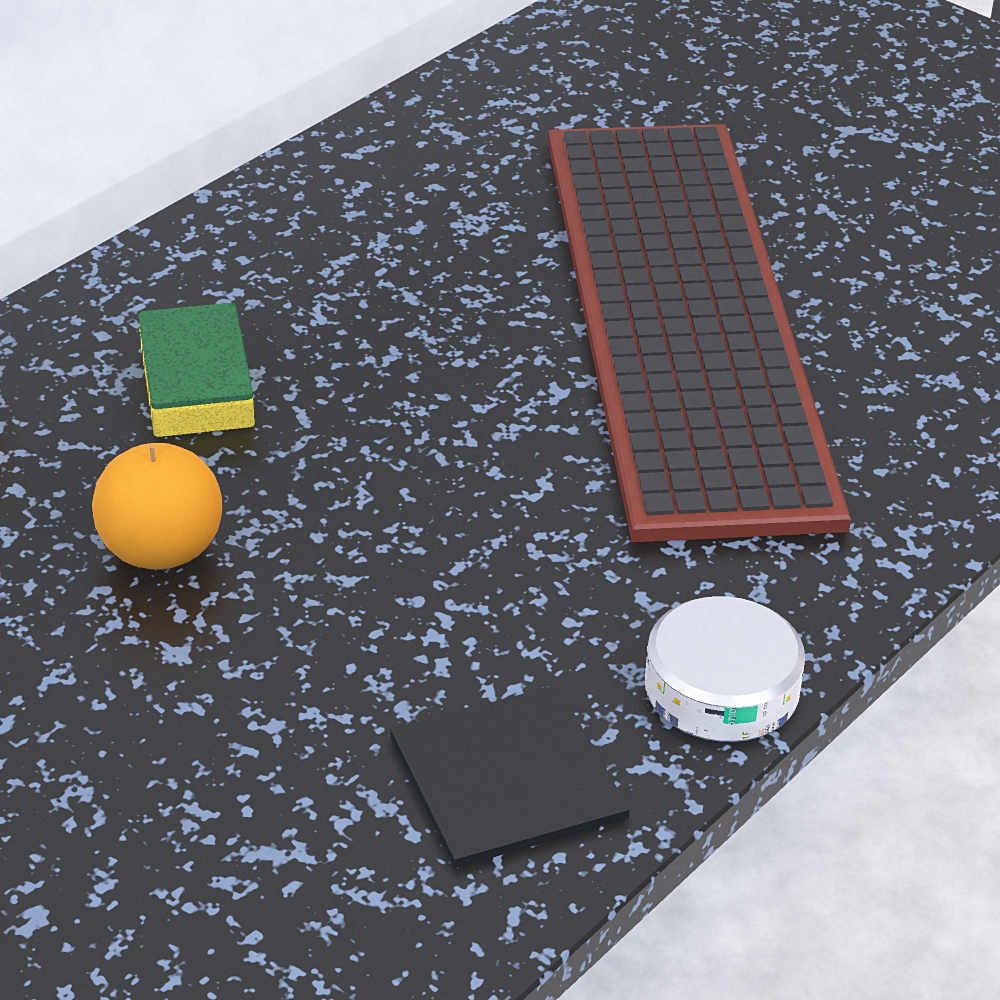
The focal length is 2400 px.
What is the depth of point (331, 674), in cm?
132.2
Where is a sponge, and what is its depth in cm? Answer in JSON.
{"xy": [196, 369], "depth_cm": 147.9}
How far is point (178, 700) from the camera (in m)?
1.304
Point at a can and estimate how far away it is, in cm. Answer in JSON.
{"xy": [724, 668], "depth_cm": 128.4}
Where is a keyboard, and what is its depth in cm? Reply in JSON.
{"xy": [691, 339], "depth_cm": 153.4}
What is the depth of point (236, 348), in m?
1.496
